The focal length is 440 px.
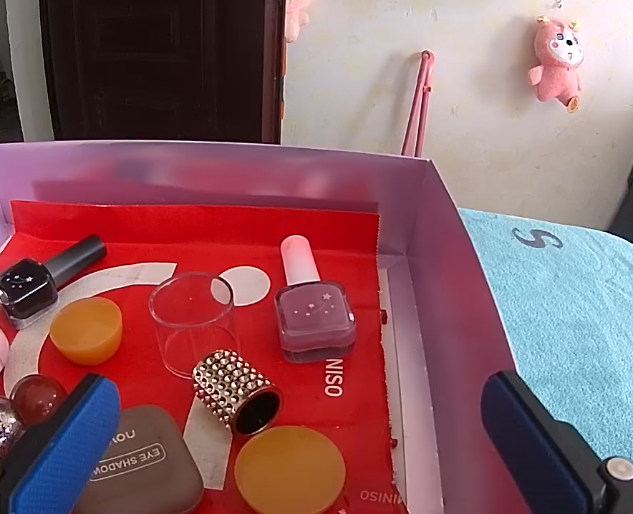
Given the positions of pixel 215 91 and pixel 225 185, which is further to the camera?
pixel 215 91

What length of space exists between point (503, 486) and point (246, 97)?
877 millimetres

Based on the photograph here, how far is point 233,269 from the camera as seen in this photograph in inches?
9.76

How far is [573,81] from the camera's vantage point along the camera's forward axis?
940 mm

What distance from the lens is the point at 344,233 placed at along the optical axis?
0.840 feet

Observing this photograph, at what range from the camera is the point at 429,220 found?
0.742 ft

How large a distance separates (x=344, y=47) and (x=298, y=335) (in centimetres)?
104.7

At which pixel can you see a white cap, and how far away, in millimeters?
(298, 260), 229 millimeters

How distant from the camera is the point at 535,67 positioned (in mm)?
954

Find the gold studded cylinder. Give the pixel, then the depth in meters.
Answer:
(236,391), 0.153 meters

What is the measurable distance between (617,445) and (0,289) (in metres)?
0.323

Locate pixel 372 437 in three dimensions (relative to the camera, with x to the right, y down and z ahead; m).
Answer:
(0.023, 0.072, 0.165)

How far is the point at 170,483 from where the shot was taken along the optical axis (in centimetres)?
12.6

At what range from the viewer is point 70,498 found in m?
0.073

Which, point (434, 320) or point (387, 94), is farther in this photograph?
point (387, 94)

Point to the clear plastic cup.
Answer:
(193, 319)

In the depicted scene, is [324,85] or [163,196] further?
[324,85]

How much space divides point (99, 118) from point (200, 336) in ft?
3.707

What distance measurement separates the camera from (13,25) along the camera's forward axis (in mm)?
1047

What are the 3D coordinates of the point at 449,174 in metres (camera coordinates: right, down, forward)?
(0.385, -0.237, 1.215)
